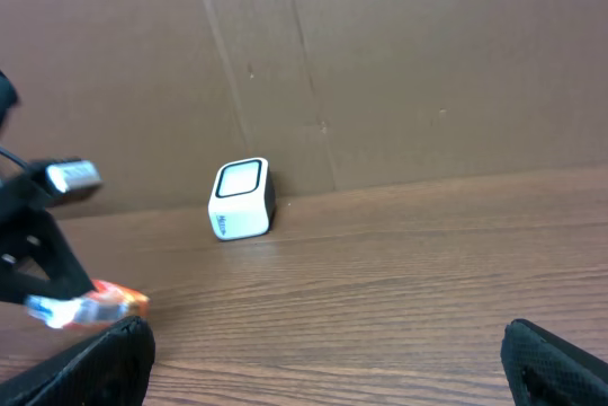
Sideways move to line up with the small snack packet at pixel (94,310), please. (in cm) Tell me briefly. Roughly 19cm left for the small snack packet at pixel (94,310).
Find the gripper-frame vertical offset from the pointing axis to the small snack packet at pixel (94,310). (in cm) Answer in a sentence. In the tool frame, the vertical correction needed to align with the small snack packet at pixel (94,310) is 13cm down.
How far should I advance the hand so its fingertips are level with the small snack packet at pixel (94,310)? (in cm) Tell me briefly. 15cm in the pointing direction.
